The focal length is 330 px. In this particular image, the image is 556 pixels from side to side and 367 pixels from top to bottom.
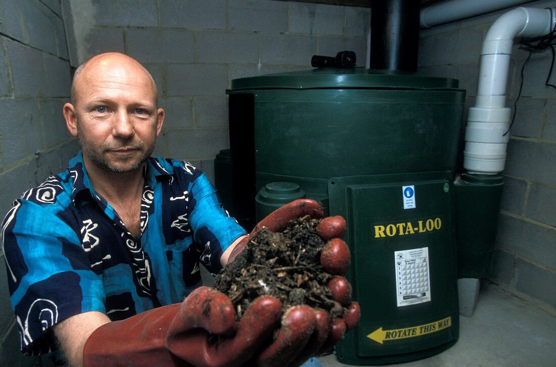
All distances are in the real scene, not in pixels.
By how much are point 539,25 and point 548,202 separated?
845 mm

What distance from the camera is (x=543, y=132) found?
1.66 m

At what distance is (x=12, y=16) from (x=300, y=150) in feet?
3.63

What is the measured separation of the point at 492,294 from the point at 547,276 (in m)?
0.29

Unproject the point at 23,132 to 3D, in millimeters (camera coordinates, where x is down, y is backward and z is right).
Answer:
(-178, -1150, -877)

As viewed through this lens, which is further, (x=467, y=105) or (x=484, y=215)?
(x=467, y=105)

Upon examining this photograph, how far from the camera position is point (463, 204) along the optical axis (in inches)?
62.2

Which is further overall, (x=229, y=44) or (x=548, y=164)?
(x=229, y=44)

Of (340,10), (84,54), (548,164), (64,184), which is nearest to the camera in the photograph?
(64,184)

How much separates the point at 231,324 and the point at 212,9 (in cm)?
222

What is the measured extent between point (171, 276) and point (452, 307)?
3.99 feet

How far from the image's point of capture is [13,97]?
3.57 ft

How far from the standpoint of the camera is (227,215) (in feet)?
3.59

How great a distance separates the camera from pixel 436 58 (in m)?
2.30

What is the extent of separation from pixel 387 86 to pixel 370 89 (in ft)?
0.23

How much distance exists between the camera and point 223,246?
3.29ft

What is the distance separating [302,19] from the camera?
2.39 m

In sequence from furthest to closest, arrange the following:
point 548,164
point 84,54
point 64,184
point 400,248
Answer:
1. point 84,54
2. point 548,164
3. point 400,248
4. point 64,184

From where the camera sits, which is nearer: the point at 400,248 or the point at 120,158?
the point at 120,158

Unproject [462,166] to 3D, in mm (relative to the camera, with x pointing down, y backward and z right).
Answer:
(-97, -1942, 1075)

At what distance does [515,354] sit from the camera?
1434mm

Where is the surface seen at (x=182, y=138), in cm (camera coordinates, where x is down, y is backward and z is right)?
(-32, -233, -66)

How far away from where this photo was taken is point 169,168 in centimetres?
113
